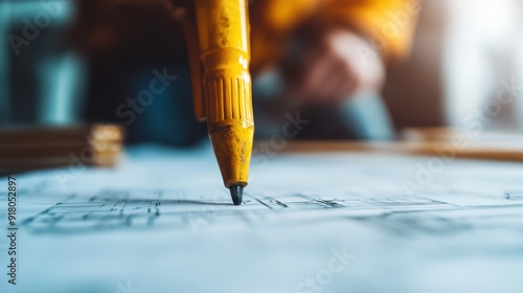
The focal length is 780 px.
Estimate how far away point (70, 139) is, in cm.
29.9
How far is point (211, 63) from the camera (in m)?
0.202
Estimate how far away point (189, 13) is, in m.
0.213
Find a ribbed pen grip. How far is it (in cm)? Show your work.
Position in the image: (229, 99)
Edges: (205, 88), (251, 109)
Size in the image = √((251 - 205)² + (109 - 88)²) = 51 px
Physical size ≈ 1.3 cm
Distance = focal length × physical size / size in the image = 780 × 1.3 / 51 = 19.9 cm
